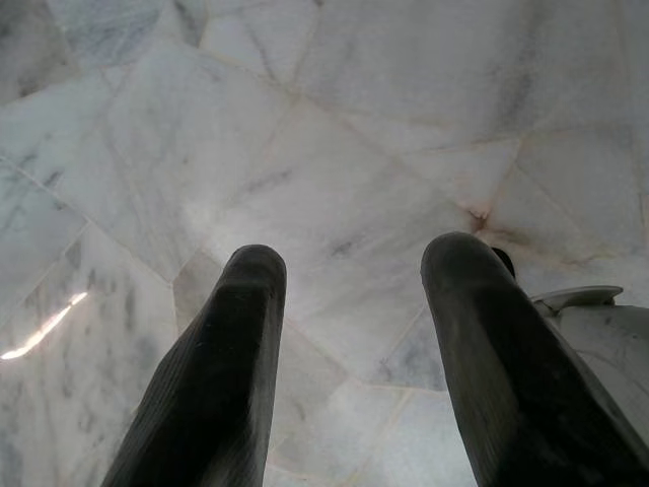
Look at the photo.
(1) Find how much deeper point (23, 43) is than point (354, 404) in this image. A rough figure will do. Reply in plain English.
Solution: That's about 191 millimeters.
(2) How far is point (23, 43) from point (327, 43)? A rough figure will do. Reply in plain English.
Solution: Best guess: 643 millimeters.
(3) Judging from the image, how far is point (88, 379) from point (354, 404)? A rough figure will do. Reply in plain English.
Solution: About 494 millimeters, straight-line.
